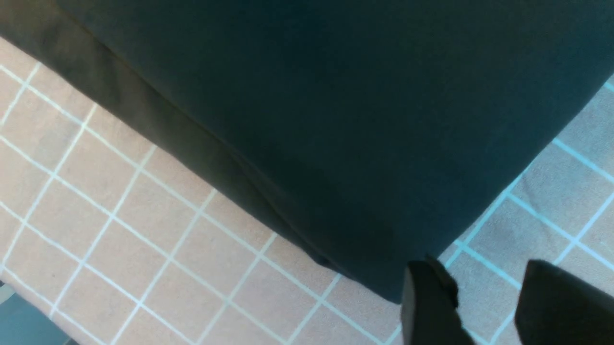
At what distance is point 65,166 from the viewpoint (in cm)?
29.0

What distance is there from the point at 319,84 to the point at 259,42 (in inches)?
1.62

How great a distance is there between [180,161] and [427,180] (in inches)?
5.96

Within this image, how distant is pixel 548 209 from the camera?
249 millimetres

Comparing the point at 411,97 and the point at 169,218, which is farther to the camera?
the point at 169,218

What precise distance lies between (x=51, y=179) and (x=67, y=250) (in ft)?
0.16

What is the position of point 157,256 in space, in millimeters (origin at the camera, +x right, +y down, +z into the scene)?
(-104, 50, 287)

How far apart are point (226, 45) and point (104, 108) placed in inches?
3.54

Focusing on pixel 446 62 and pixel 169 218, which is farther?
pixel 169 218

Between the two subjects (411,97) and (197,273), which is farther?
(197,273)

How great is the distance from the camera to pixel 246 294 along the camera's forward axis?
0.919 ft

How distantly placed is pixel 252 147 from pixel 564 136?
0.578ft

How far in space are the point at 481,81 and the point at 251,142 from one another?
0.429 ft

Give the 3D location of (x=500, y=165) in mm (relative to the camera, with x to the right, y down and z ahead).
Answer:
(101, -8, 239)

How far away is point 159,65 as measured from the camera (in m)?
0.26

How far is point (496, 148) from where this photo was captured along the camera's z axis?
0.778 feet

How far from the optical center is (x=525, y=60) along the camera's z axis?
0.748 feet

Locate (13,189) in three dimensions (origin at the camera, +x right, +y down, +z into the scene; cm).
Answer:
(-20.6, 0.6, 29.7)

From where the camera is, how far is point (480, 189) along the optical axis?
24.2 cm

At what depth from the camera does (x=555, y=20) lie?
22.3 centimetres

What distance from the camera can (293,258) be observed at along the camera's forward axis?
0.27 m
